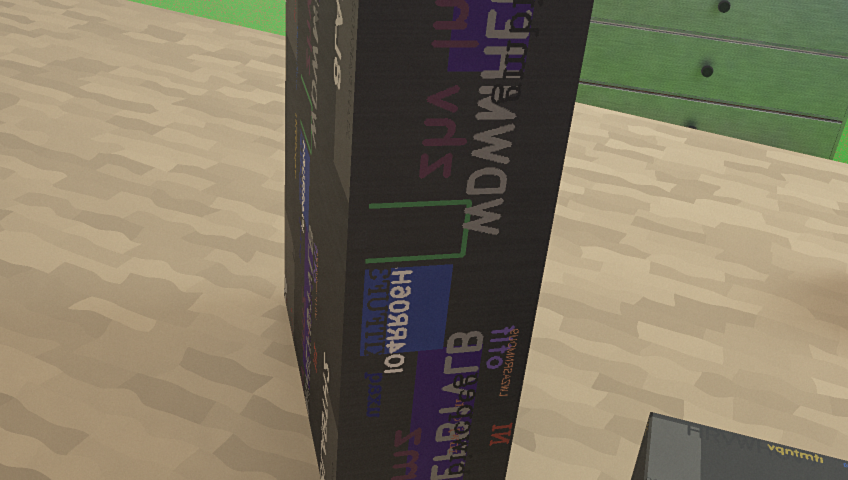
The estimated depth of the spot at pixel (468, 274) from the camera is 10.4 inches.
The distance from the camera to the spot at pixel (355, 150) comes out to 9.2 inches.
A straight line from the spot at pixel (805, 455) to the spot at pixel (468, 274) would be 4.6 inches long.
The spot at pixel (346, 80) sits 9.3 inches from the camera.
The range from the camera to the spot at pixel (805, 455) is 10.5 inches.
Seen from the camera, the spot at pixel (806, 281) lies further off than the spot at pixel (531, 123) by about 10.1 inches.
